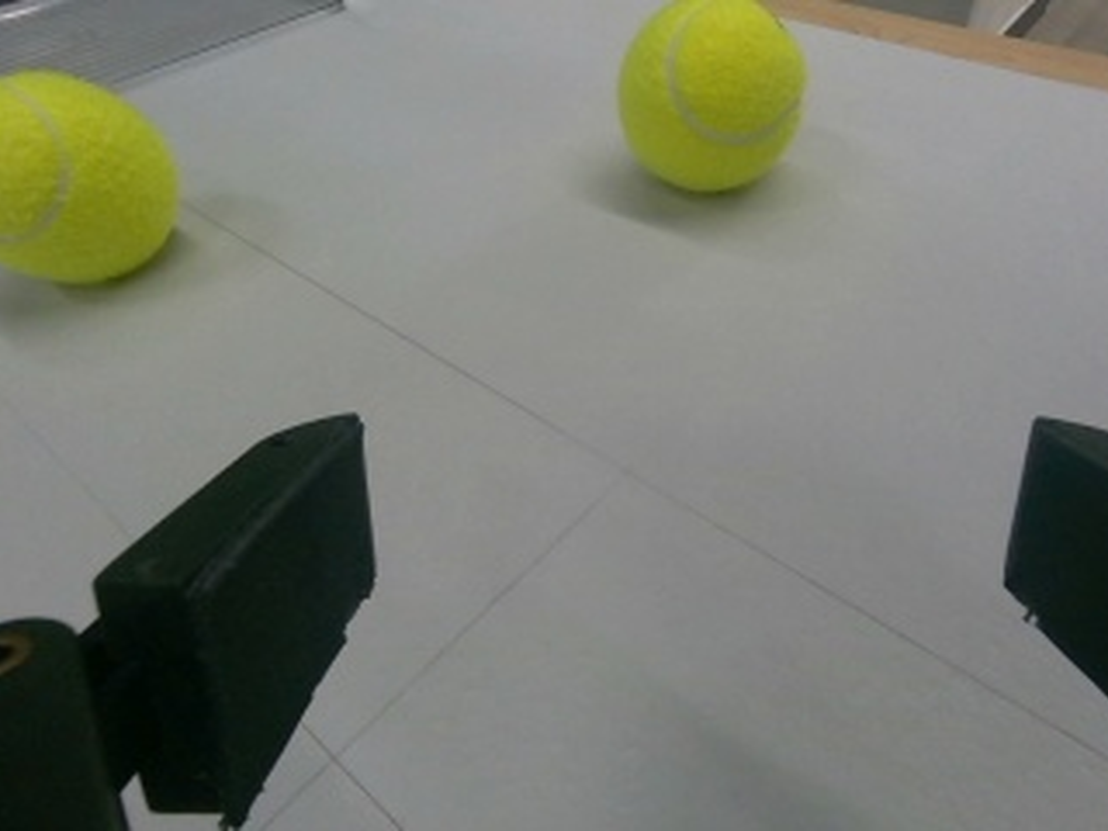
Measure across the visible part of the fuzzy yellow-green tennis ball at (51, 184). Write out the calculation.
Real size ≈ 6.3 cm
Opposite edges: (51, 74), (51, 278)
Apparent size = 278 - 74 = 204 px
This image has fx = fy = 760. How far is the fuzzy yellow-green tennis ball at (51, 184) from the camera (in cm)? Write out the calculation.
Depth = focal length · real size / apparent size = 760 · 6.3 / 204 = 23.5 cm
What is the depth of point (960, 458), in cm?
19.5
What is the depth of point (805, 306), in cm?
24.0
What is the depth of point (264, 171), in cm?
31.1
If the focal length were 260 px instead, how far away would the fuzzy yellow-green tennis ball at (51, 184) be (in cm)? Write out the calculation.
Depth = focal length · real size / apparent size = 260 · 6.3 / 204 = 8.0 cm
